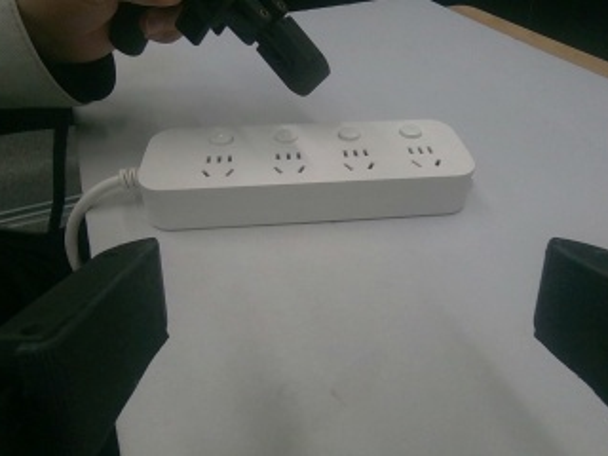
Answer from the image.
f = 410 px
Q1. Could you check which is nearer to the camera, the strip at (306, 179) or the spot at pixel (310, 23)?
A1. The strip at (306, 179) is the nearer one.

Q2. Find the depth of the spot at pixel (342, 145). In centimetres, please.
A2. About 26.2 cm.

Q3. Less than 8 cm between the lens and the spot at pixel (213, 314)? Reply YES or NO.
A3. NO

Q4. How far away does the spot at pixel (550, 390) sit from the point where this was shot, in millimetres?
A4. The spot at pixel (550, 390) sits about 178 mm away.

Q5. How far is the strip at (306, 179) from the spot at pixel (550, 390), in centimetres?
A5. It comes to 15.6 cm.

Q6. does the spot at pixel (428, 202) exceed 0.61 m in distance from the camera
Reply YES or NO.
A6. NO

